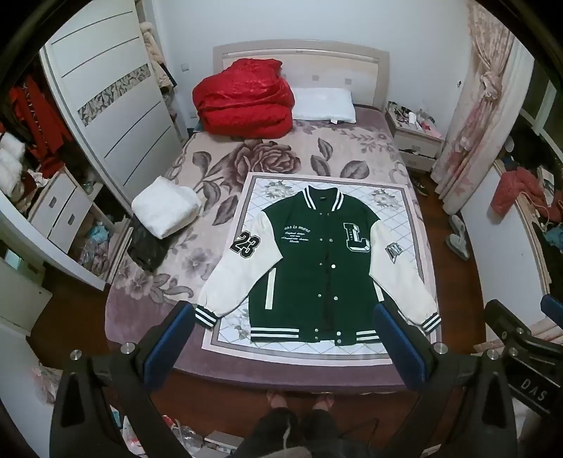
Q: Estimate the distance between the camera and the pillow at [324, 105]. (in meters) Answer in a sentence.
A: The camera is 1.311 meters from the pillow at [324, 105].
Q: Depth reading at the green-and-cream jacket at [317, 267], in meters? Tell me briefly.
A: Approximately 0.775 meters.
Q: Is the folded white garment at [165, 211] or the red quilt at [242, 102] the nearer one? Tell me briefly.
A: The folded white garment, it seems.
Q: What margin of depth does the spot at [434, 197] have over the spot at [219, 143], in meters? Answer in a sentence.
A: That's about 0.288 meters.
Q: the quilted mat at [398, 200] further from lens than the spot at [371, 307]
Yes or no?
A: Yes.
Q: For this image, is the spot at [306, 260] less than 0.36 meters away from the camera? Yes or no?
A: No.
